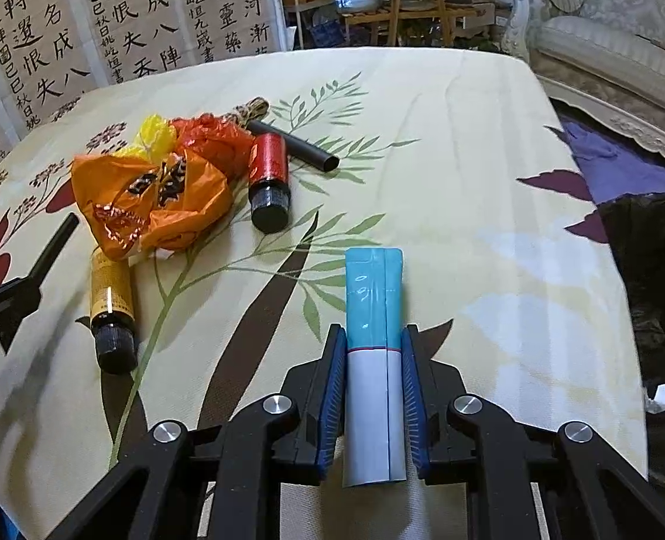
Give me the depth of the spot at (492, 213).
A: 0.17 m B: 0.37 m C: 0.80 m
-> A
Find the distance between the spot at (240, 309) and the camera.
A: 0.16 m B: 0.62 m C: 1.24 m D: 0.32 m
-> A
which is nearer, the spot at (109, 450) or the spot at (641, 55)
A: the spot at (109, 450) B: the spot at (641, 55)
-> A
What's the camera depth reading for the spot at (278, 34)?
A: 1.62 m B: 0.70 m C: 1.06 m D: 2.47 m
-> C
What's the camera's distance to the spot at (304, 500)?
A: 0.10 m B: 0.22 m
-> A
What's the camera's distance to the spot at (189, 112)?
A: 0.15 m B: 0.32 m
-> B
